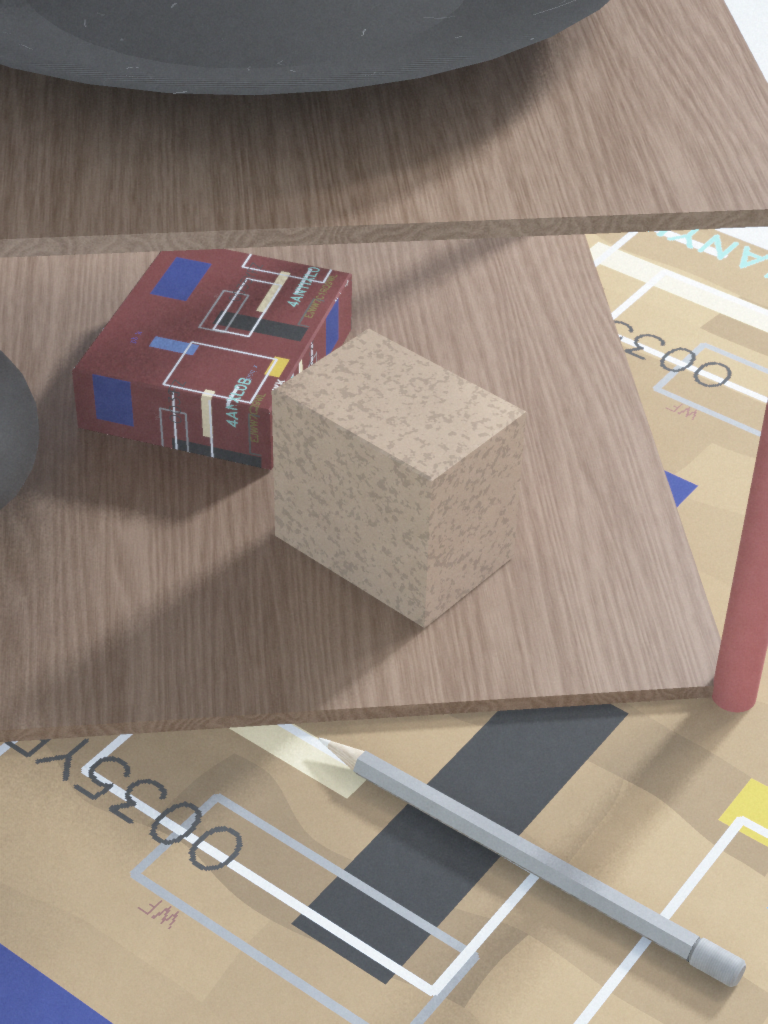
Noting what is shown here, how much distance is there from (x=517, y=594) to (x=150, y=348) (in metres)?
0.159

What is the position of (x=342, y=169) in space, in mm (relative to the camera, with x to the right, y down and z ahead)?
(-11, -87, 480)

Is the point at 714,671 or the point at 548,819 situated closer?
the point at 548,819

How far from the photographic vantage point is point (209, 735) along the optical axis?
0.570 metres

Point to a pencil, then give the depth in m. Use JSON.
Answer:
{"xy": [545, 865], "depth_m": 0.526}

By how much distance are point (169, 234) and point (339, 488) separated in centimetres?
15.2

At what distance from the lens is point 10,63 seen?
0.470m

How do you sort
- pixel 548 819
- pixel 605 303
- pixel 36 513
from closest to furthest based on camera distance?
pixel 548 819
pixel 36 513
pixel 605 303

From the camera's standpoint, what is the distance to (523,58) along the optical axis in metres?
0.527

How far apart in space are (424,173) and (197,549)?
189mm

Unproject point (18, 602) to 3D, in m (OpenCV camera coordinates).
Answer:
(-0.116, 0.029, 0.605)

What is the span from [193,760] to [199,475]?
0.126 meters

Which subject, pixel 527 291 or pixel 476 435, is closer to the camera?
pixel 476 435

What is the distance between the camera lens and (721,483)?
664mm

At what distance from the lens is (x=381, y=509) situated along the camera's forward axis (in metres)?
0.582

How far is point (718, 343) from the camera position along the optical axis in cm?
72.7

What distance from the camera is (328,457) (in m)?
0.587

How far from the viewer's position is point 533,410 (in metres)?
0.685
